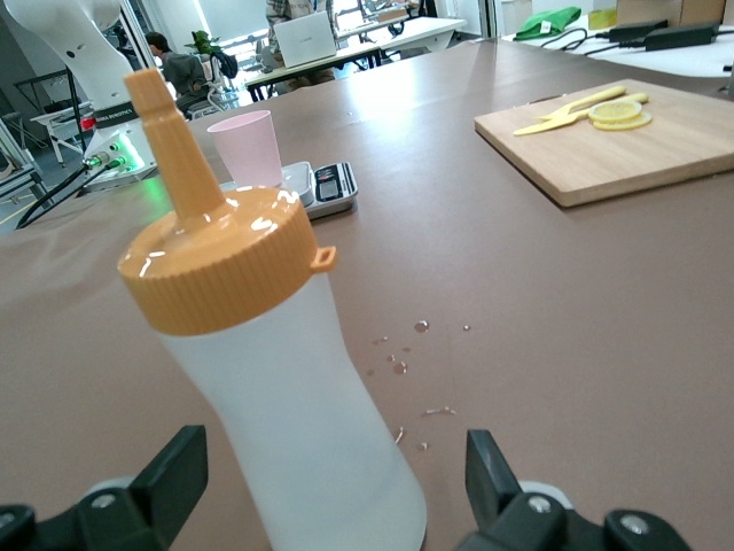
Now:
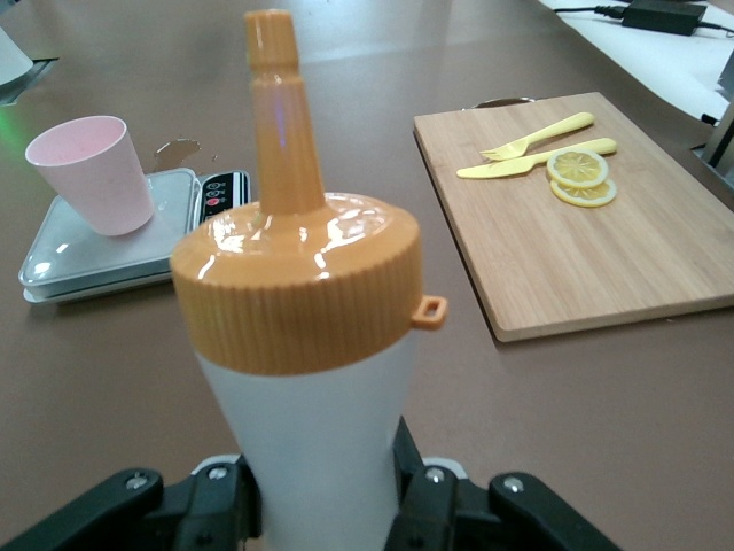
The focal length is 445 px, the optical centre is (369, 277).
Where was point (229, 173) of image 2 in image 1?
[334, 165]
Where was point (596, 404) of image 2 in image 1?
[655, 224]
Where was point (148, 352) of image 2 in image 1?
hidden
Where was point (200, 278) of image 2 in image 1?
moved
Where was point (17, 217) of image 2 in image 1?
hidden
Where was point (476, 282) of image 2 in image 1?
[539, 182]
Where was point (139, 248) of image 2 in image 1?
hidden
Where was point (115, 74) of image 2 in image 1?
hidden
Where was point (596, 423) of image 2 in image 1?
[657, 232]
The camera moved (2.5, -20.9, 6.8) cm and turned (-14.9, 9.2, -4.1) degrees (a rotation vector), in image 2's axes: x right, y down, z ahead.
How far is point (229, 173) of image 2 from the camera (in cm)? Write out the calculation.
Match in image 1: (334, 165)
Lens distortion: small
With the camera's turn undone = (334, 165) rotated by (14.9, -9.2, 4.1) degrees = (266, 19)
Shift in y = 19 - 173 = -154 px
Pixels from centre = 19 - 277 = -258 px
Depth = (focal length * move down - pixels from centre * move ahead) / shift = (445 * (-20.9) - (-258) * 6.8) / (-154) = (-9300.5 - (-1754.4)) / (-154) = -7546.1 / (-154) = 49.0 cm
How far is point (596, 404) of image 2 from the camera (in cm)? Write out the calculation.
Match in image 1: (655, 224)
Lens distortion: small
With the camera's turn undone = (655, 224) rotated by (14.9, -9.2, 4.1) degrees = (583, 128)
Shift in y = 128 - 404 = -276 px
Pixels from centre = 128 - 277 = -149 px
Depth = (focal length * move down - pixels from centre * move ahead) / shift = (445 * (-20.9) - (-149) * 6.8) / (-276) = (-9300.5 - (-1013.2)) / (-276) = -8287.3 / (-276) = 30.0 cm
